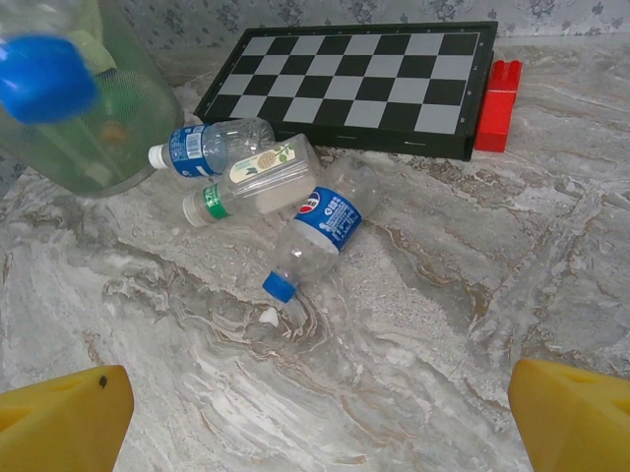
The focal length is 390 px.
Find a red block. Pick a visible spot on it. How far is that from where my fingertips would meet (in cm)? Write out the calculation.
Where the fingertips would meet: at (320, 381), depth ≈ 9.3 cm
Red block: at (499, 98), depth ≈ 40.9 cm
Ahead = object depth - fingertip depth = 40.9 - 9.3 = 31.6 cm
Right of the fingertips ≈ 19.5 cm
Down from the fingertips ≈ -18.3 cm
Distance = √(ahead² + right² + down²) = √(31.6² + 19.5² + (-18.3)²) = 41.4 cm
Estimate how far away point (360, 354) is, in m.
0.348
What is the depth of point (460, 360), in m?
0.323
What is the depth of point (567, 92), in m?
0.427
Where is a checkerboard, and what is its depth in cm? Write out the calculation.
Position in the image: (357, 86)
Opposite edges: (206, 95), (482, 87)
Apparent span = √((482 - 206)² + (95 - 87)²) = 276 px
Actual span ≈ 35.3 cm
Distance = focal length × actual span / apparent span = 390 × 35.3 / 276 = 49.9 cm
